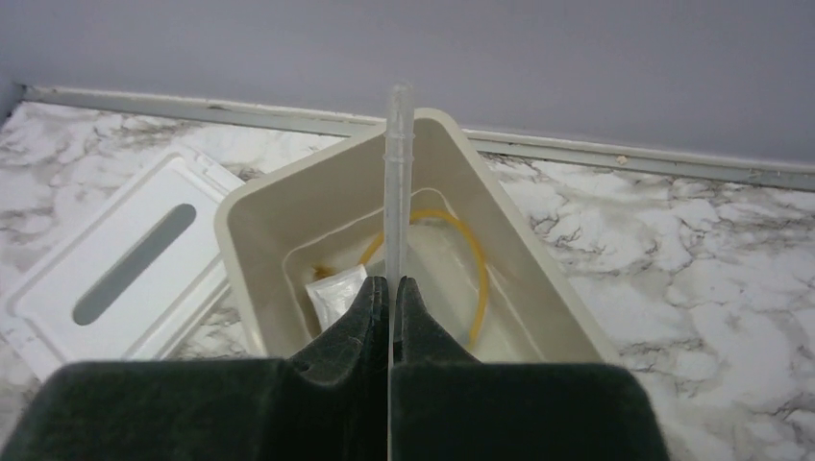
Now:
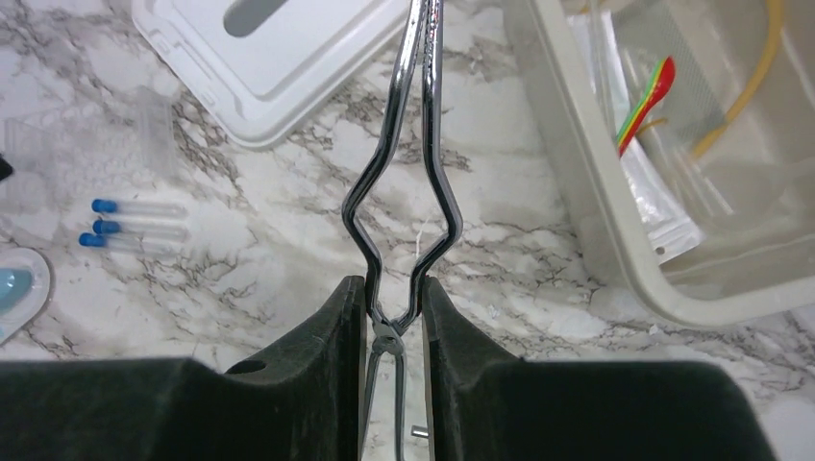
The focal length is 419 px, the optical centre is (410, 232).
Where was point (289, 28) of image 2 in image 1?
[128, 311]
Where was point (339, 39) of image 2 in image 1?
[170, 314]
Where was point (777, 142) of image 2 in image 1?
[515, 347]
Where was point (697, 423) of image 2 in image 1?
on the gripper
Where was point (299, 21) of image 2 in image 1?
[137, 304]
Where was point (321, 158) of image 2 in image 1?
hidden
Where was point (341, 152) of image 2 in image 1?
hidden
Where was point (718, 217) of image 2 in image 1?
hidden
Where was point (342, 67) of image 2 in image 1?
[171, 339]
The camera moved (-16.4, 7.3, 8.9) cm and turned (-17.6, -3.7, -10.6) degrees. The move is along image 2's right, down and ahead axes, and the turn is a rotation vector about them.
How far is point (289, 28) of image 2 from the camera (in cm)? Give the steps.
In image 1: (128, 311)
Lens distortion: small
Without the rotation = (128, 311) rotated by (17.6, 3.7, 10.6) degrees = (166, 132)
Parallax in x = 166 - 289 = -123 px
Pixels from centre = 166 - 410 = -244 px
Depth = (focal length · move right - pixels from centre · move ahead) / parallax = (419 · (-16.4) - (-244) · 8.9) / (-123) = (-6871.6 - (-2171.6)) / (-123) = -4700 / (-123) = 38.2 cm
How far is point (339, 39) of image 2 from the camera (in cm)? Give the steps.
In image 1: (170, 314)
Lens distortion: small
Without the rotation = (170, 314) rotated by (17.6, 3.7, 10.6) degrees = (205, 142)
Parallax in x = 205 - 339 = -134 px
Pixels from centre = 205 - 410 = -205 px
Depth = (focal length · move right - pixels from centre · move ahead) / parallax = (419 · (-16.4) - (-205) · 8.9) / (-134) = (-6871.6 - (-1824.5)) / (-134) = -5047.1 / (-134) = 37.7 cm
